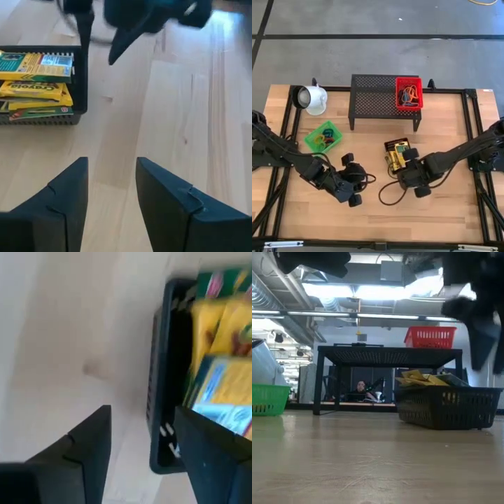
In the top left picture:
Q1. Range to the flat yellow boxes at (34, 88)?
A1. 24.7 centimeters.

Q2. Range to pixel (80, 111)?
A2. 26.8 centimeters.

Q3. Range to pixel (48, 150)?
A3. 28.7 centimeters.

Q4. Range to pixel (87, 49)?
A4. 25.9 centimeters.

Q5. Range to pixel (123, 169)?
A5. 29.1 centimeters.

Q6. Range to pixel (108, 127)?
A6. 31.8 centimeters.

